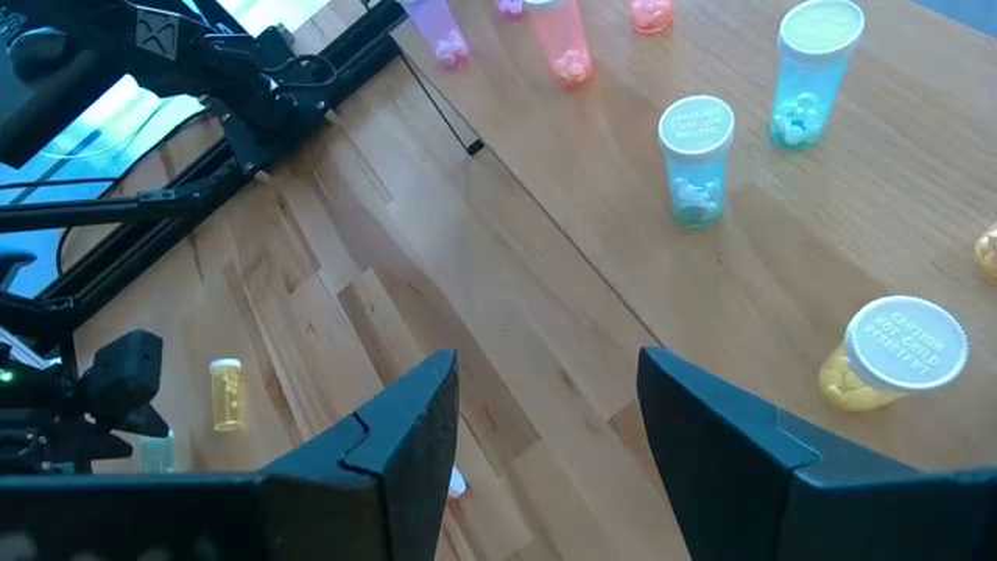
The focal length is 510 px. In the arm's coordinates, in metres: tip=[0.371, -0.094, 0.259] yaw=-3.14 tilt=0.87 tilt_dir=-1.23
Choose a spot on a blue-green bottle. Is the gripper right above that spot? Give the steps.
Blue-green bottle: pixel (697, 161)
Where the gripper would land: (671, 473)
Offset right in the image ≈ 0.039 m
Offset up in the image ≈ 0.089 m
Image right, in the arm's axes = (cos(yaw), sin(yaw)) = (cos(-3.14), sin(-3.14)) = (-1.000, -0.002)
Image up, in the arm's axes = (-sin(yaw), cos(yaw)) = (0.002, -1.000)
Move = offset right · image right + offset up · image up = 0.039 · (-1.000, -0.002) + 0.089 · (0.002, -1.000) = (-0.039, -0.089) m
New position = tip + move = (0.371, -0.094) + (-0.039, -0.089) = (0.332, -0.183) m
Distance to move = √((-0.039)² + (-0.089)²) = 0.097 m
Lined up (within 0.02 m)? 0.097 ≥ 0.02, so no
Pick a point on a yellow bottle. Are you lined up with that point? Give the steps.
Yellow bottle: pixel (891, 354)
Where the gripper would land: (671, 473)
Offset right in the image ≈ 0.078 m
Offset up in the image ≈ 0.011 m
Image right, in the arm's axes = (cos(yaw), sin(yaw)) = (cos(-3.14), sin(-3.14)) = (-1.000, -0.002)
Image up, in the arm's axes = (-sin(yaw), cos(yaw)) = (0.002, -1.000)
Move = offset right · image right + offset up · image up = 0.078 · (-1.000, -0.002) + 0.011 · (0.002, -1.000) = (-0.078, -0.011) m
New position = tip + move = (0.371, -0.094) + (-0.078, -0.011) = (0.293, -0.105) m
Distance to move = √((-0.078)² + (-0.011)²) = 0.079 m
Lined up (within 0.02 m)? 0.079 ≥ 0.02, so no
